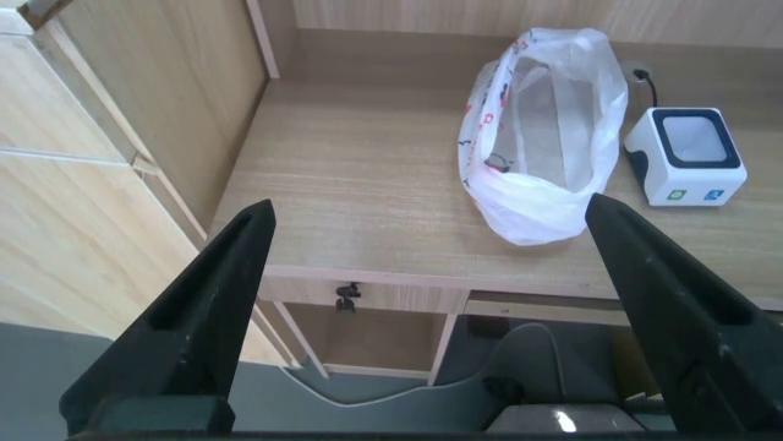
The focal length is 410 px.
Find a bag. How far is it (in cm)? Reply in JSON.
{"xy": [545, 110], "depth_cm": 59.9}
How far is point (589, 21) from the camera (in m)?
0.683
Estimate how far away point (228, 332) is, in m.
0.096
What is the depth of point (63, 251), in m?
0.601
